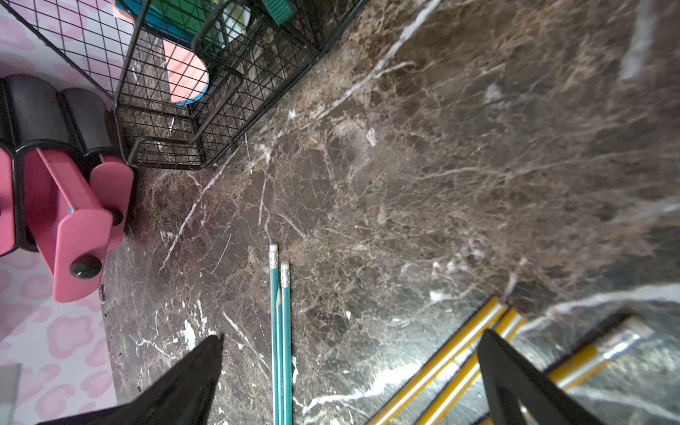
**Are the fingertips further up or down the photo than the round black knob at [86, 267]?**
Down.

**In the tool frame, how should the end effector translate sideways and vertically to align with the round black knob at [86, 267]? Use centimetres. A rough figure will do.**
Left 34cm, then down 12cm.

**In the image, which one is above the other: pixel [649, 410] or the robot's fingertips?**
The robot's fingertips.

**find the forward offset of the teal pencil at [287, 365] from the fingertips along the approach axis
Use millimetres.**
71mm.

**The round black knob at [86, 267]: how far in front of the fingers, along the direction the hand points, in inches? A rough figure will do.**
7in.

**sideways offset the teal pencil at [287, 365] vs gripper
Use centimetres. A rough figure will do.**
Left 5cm.

